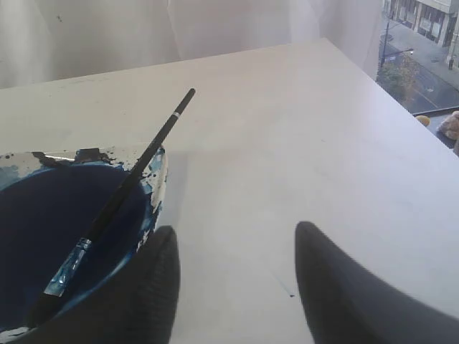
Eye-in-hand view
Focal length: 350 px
> From the wrist cam's point of view, where is the brush seen at (50, 301) relative to the gripper's aim, horizontally and vertically? Give it in inches. Count right and down as positive.
-5.6, +5.3
> How far forward is the brush seen at (50, 301), measured from the fingertips along where the gripper points? Give it in inches.
5.0
